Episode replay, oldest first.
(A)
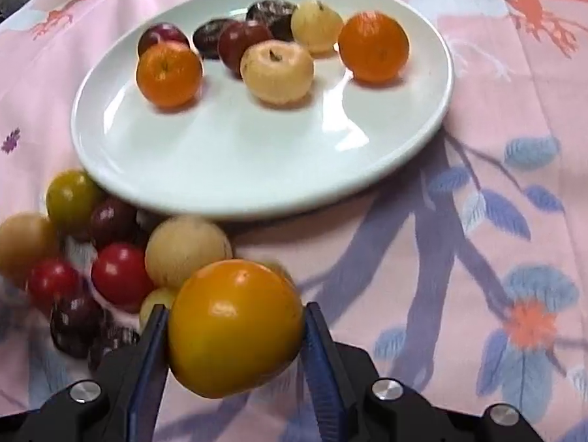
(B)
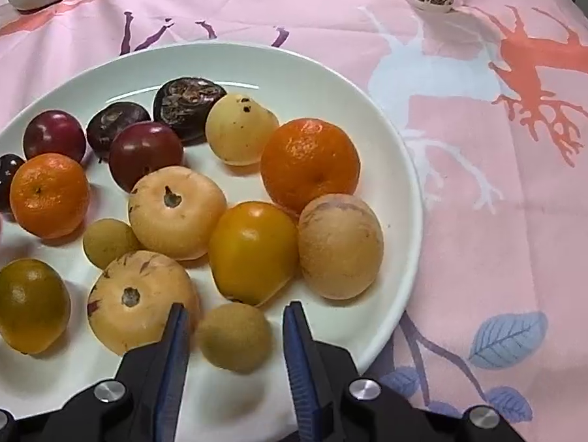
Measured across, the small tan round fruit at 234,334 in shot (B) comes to 3.0 centimetres.
